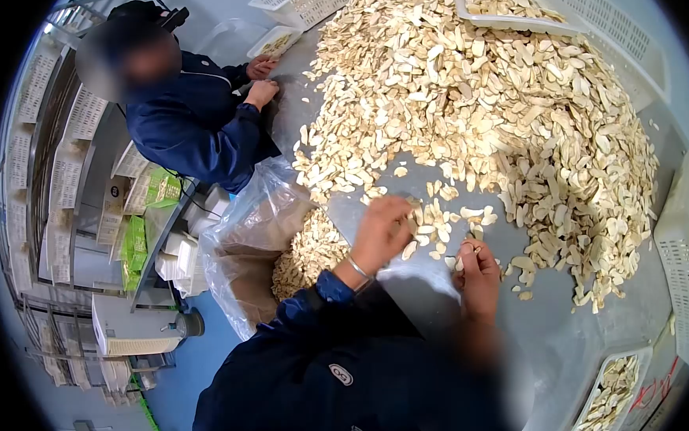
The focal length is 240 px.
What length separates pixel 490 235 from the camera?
14.63 inches

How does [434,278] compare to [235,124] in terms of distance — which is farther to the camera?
[235,124]

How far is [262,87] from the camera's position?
0.624 m

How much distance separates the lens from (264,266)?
977 mm

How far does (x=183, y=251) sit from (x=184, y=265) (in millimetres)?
91

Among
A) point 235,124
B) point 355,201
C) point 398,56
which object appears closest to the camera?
point 398,56

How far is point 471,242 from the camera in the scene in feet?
1.077

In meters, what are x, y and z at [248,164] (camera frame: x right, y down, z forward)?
(-0.310, -0.164, 0.719)

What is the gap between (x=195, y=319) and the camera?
1.867 meters

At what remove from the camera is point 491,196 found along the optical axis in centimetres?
38.3

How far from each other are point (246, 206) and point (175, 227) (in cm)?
144.7

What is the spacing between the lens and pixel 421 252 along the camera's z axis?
41.6cm

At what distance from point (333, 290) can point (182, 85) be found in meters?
0.668

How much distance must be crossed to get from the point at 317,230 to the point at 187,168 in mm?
486

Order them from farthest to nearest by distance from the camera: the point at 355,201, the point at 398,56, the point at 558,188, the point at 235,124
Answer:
the point at 235,124 → the point at 355,201 → the point at 398,56 → the point at 558,188

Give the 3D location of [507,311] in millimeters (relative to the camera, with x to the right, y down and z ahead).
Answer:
(281, 168, 324)

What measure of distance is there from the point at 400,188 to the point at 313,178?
0.654ft

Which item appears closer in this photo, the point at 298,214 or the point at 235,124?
the point at 235,124

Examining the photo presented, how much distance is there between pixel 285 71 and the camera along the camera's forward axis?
2.447 ft

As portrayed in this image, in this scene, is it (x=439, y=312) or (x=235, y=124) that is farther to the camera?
(x=235, y=124)

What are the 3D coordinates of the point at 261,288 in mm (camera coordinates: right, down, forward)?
(-334, 292, 899)

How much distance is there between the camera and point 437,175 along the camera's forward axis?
43.2 centimetres

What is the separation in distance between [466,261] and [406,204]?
0.139 m
